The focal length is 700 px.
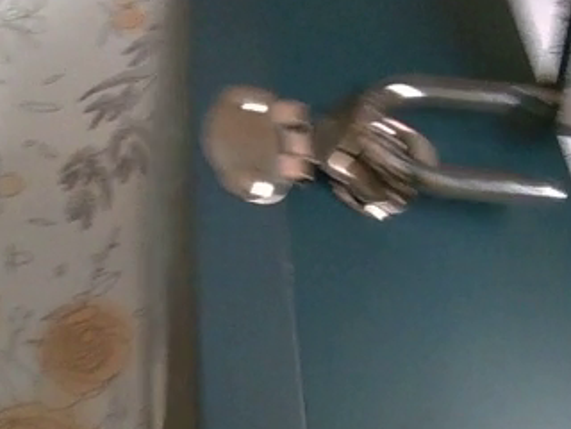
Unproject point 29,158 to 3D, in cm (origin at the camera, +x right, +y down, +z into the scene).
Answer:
(-9.1, -2.0, 25.1)

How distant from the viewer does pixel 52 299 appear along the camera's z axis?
8.95 inches

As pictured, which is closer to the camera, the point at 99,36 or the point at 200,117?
the point at 200,117

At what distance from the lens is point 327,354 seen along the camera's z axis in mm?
100

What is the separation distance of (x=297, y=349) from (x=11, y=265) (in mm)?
162

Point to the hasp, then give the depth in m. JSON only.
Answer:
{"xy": [250, 143], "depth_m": 0.111}

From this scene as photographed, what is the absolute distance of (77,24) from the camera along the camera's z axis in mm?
284

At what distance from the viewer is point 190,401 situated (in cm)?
9.4

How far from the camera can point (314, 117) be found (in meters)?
0.12

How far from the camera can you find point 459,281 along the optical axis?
0.11 meters

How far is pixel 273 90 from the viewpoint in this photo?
0.403 ft

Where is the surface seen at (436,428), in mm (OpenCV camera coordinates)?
(22, 31, 98)

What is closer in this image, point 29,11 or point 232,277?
point 232,277

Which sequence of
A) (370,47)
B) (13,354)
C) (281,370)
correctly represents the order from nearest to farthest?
(281,370)
(370,47)
(13,354)

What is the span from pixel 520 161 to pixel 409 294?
38 mm

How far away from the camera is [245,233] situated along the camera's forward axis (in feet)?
0.34

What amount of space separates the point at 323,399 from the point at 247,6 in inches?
2.90

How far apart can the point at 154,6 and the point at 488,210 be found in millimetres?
216
